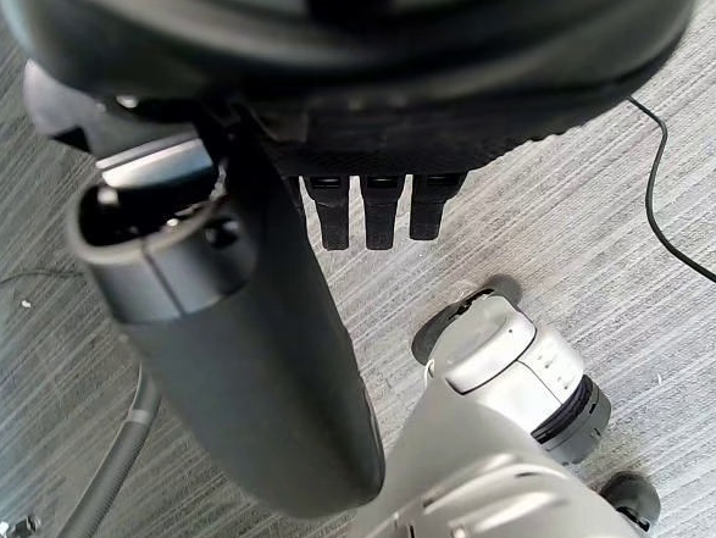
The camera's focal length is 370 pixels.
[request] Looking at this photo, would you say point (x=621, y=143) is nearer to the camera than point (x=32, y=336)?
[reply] Yes.
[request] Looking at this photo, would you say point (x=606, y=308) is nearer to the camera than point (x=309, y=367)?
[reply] No.
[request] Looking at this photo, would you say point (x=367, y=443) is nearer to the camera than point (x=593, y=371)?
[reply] Yes.
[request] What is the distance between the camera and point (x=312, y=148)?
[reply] The scene depth at point (x=312, y=148) is 7.8 centimetres.
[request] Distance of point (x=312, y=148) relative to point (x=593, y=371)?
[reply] Straight-line distance, point (x=593, y=371) to point (x=312, y=148): 61.9 centimetres.
